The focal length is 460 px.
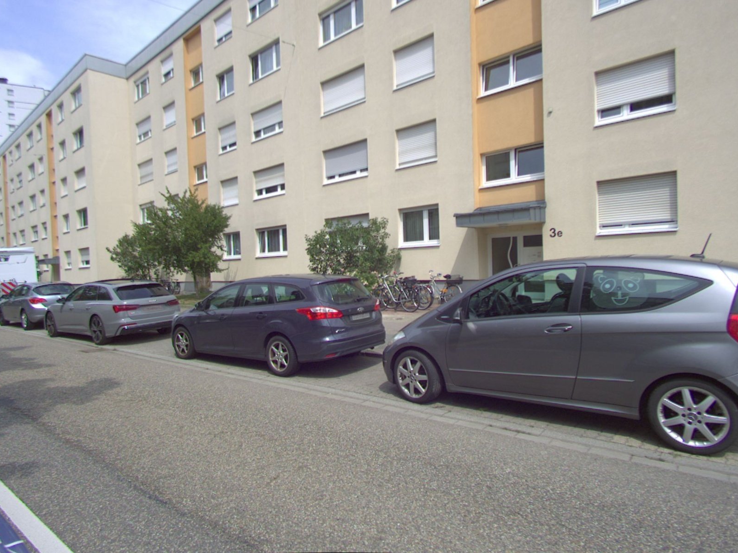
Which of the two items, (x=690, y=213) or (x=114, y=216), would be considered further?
(x=114, y=216)

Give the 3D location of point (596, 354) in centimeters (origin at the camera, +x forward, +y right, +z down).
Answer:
(415, 198, 66)

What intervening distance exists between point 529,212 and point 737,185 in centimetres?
424

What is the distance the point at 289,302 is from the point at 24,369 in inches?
208

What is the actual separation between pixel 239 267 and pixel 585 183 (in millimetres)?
16463

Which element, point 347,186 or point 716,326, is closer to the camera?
point 716,326

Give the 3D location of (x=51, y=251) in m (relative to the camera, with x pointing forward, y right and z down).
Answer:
(37.12, -26.63, -2.07)

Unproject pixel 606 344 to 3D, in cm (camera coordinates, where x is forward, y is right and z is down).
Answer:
(408, 203, 57)

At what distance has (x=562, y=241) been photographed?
12.9m

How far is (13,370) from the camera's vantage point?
773 centimetres

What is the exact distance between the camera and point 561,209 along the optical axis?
12.9 meters

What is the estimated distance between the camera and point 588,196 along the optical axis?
12.4 m

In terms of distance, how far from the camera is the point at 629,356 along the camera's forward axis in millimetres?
4014

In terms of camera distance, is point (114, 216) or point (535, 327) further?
point (114, 216)

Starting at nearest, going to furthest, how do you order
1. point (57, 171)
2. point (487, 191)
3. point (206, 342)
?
point (206, 342) → point (487, 191) → point (57, 171)

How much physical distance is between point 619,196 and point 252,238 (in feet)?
52.2

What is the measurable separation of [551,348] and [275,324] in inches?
152

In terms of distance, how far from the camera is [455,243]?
15.0 metres

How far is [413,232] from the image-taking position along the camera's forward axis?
1675 centimetres

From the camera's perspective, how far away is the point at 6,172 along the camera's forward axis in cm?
4907

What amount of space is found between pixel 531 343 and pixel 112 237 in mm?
32879

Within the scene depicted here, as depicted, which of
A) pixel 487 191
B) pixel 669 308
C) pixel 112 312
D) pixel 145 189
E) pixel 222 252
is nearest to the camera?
pixel 669 308

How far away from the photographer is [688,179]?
1104 centimetres
